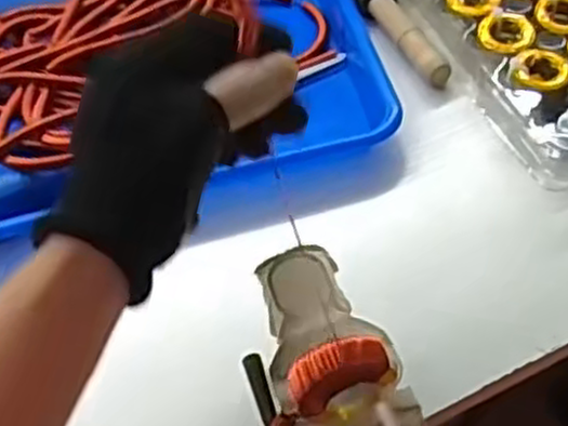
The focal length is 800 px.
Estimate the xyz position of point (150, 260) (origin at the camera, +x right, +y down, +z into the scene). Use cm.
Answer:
(-5.1, 2.0, 35.0)

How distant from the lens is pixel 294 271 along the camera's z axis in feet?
1.31

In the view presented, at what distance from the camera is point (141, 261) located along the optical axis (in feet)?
1.13

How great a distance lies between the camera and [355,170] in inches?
21.28

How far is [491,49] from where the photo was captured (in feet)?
1.78

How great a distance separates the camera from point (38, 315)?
1.052 ft

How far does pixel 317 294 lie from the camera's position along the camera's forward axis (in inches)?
15.42

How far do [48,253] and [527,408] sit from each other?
26.55 inches

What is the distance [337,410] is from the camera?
325 millimetres

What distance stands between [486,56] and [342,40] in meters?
0.11

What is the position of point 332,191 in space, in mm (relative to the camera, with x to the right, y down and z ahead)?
(37, -14, 545)

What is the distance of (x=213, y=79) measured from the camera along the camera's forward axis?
1.180 feet

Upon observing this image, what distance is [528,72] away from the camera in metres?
0.52

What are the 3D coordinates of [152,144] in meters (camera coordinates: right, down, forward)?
(-0.048, -0.026, 0.334)
